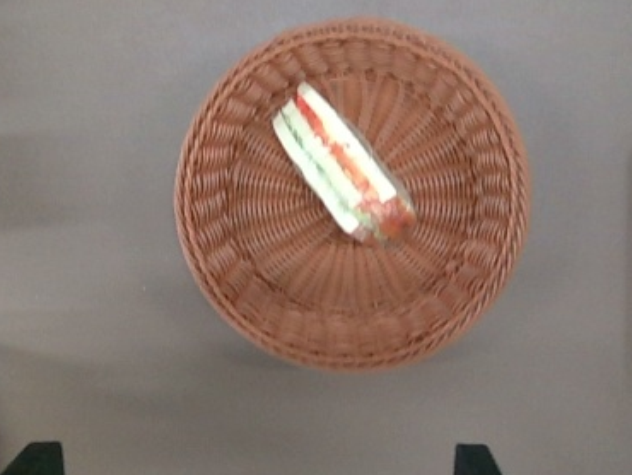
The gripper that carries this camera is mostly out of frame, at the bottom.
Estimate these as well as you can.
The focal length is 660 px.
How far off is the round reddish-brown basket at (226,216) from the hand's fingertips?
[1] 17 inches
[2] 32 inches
1
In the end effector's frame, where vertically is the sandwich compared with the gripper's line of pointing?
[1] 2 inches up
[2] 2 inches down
1
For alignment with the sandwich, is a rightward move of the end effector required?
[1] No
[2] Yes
2
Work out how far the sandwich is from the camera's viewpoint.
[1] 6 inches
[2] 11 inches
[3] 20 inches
3
